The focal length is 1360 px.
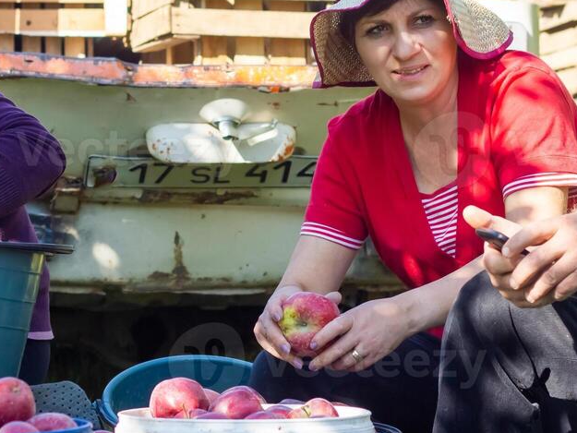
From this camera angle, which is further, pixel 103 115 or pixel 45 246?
pixel 103 115

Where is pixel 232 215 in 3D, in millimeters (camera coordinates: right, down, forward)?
(-181, -3, 4382)

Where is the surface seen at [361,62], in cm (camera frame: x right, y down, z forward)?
(18, -39, 343)

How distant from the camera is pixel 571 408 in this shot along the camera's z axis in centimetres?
259

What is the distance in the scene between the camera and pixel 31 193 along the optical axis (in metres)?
3.38

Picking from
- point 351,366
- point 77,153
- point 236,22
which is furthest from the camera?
point 236,22

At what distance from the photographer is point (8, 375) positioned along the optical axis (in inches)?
124

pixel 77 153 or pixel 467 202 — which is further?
pixel 77 153

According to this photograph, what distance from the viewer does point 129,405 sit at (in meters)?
3.27

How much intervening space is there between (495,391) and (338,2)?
1105 millimetres

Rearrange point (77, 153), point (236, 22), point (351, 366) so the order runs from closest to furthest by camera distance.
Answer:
point (351, 366) < point (77, 153) < point (236, 22)

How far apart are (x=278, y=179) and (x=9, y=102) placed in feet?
3.65

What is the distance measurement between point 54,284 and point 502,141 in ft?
5.71

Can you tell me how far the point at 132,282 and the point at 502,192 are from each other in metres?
1.60

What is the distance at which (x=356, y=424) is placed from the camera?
2.40 meters

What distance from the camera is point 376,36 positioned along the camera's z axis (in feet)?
10.2

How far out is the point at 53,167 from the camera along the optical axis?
133 inches

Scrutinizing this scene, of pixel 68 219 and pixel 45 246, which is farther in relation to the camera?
pixel 68 219

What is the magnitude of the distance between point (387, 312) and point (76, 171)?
5.06 feet

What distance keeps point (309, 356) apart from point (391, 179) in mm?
498

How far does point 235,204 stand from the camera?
437 cm

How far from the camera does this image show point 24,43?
5547 mm

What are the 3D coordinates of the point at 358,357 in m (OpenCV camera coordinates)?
(0.15, 0.30, 2.89)
